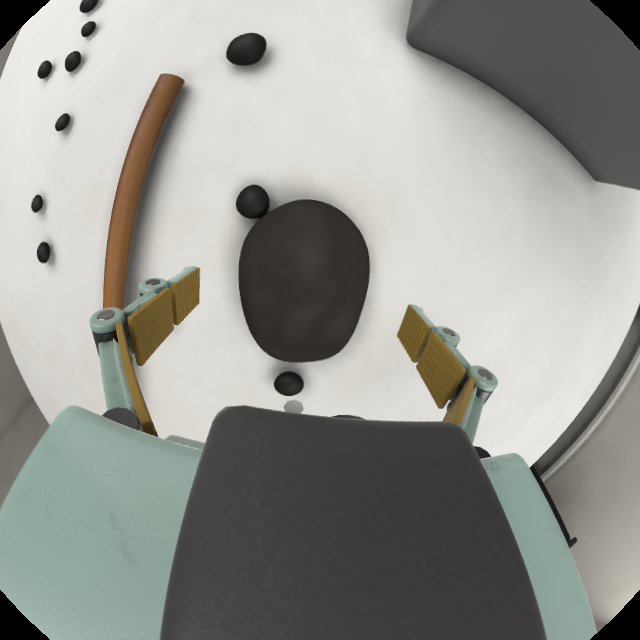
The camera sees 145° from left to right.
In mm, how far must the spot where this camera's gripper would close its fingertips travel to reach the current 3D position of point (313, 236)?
61

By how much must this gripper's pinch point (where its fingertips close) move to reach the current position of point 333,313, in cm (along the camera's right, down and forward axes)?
(2.7, 0.8, 4.1)

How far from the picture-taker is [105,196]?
0.210 meters

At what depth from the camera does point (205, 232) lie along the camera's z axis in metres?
0.247

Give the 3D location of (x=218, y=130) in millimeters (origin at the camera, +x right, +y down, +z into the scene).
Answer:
(-106, -197, 196)

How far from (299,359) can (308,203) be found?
16.3 centimetres

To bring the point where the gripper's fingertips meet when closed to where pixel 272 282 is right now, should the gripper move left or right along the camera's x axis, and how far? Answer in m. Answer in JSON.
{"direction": "left", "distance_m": 0.030}

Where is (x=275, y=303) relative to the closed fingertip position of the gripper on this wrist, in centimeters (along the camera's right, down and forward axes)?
(-2.8, -0.1, 2.9)

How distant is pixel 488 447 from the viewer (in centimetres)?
48.8

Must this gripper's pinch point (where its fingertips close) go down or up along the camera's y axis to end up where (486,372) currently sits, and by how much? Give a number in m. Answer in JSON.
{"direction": "down", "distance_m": 0.046}

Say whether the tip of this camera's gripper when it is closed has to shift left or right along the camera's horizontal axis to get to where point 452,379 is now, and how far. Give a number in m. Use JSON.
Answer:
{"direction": "right", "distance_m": 0.093}

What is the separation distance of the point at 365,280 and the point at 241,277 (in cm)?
12.6

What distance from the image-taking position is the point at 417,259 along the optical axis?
0.886 feet

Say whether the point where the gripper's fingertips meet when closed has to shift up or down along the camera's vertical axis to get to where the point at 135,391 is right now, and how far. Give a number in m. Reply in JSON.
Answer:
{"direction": "down", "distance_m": 0.039}

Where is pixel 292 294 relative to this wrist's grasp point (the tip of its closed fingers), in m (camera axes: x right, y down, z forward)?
(-0.011, -0.009, 0.024)

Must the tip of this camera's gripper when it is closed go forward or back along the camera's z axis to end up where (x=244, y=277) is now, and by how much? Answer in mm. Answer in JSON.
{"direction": "forward", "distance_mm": 28}

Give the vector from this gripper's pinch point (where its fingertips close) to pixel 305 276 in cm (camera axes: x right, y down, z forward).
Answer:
(0.1, -2.4, 1.9)

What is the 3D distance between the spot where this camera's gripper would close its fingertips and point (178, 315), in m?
0.098

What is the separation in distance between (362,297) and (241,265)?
12.8 centimetres

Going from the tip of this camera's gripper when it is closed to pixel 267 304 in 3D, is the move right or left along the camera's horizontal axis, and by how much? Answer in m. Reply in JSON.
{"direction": "left", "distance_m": 0.036}
